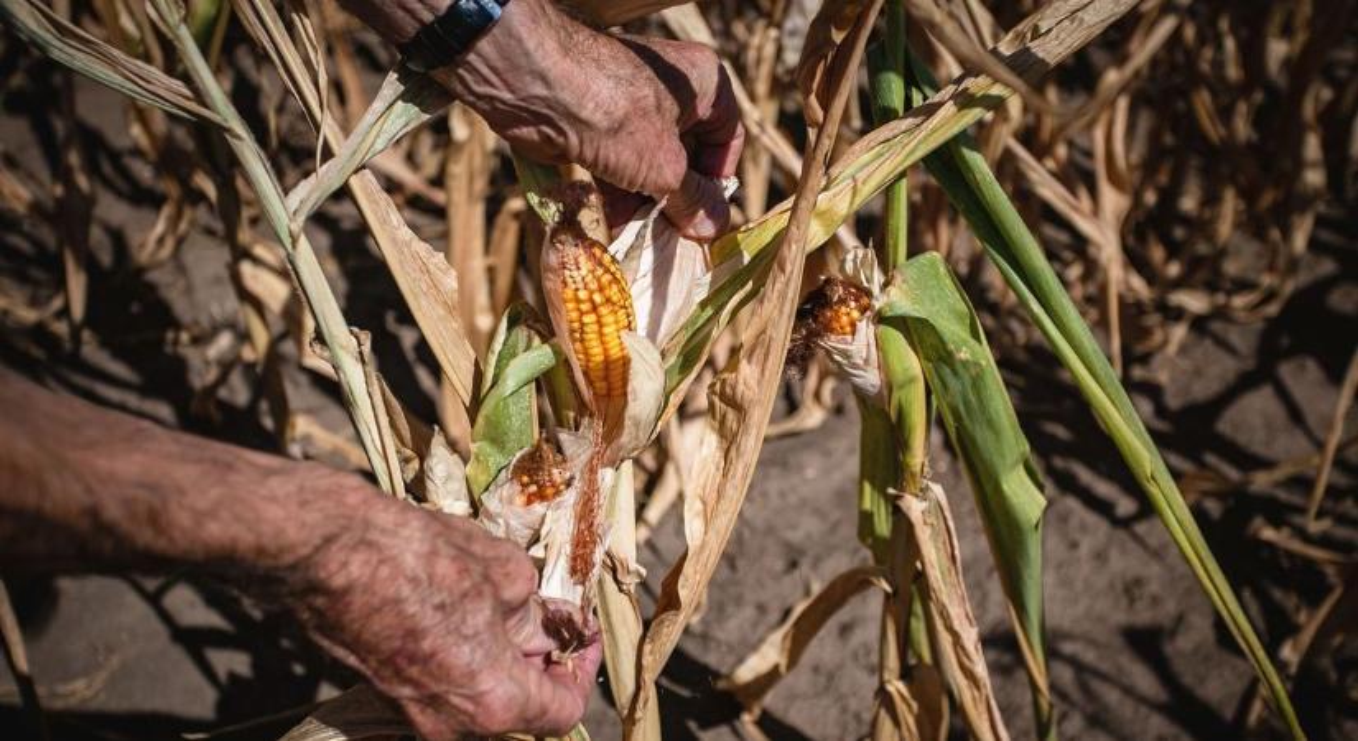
### How much distance lies between the corn husk @ (573, 524) and pixel (53, 409), point to point? Tell me briefly.
23.6 cm or so.

### For this image, is the camera closer to the corn cob @ (595, 316) or not, when compared with pixel (705, 152)? True or false?
True.

### closest to cam between pixel (53, 409) and the green corn leaf @ (978, 433)? Tell me briefly.
Pixel (53, 409) is in front.

### The corn cob @ (595, 316) is how far from the green corn leaf @ (978, 433)? Tell me briefly.
I'd say 19.3 cm.

### If I drew a straight line from pixel (702, 316) to pixel (417, 618), how long would it be? Tell me briefly.
I get 20.3 cm.

### Compute the depth of the corn husk @ (573, 524) in camera coordinates. Tell me briefly.
Close to 56.0 cm.

### Is it the case that pixel (702, 316) lies farther from the camera than pixel (417, 618)? True or false?
True.

